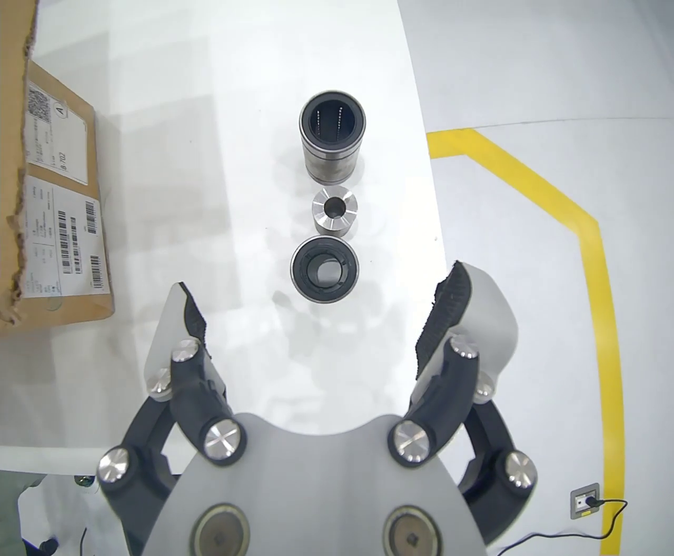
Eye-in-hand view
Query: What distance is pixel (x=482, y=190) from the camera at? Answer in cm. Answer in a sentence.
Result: I'd say 84.6 centimetres.
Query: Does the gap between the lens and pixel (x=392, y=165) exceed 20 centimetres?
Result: yes
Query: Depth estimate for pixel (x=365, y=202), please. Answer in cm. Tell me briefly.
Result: 25.5 centimetres, roughly.
